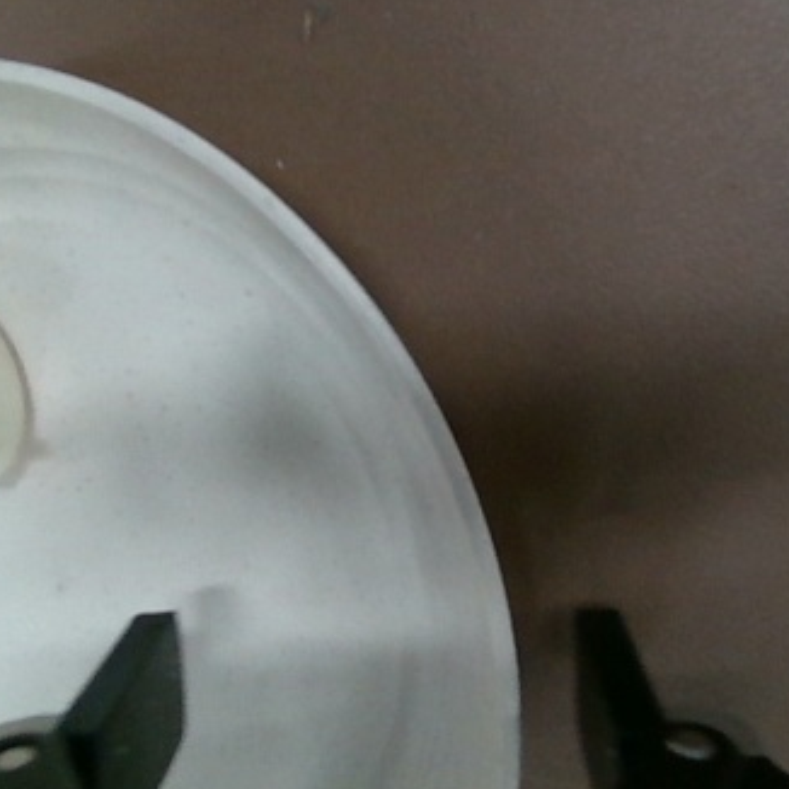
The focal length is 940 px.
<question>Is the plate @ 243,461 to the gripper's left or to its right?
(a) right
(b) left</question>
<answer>(b) left</answer>
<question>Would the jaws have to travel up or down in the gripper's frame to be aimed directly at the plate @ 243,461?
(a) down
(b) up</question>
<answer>(b) up</answer>
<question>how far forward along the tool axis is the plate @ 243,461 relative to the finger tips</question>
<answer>8mm</answer>
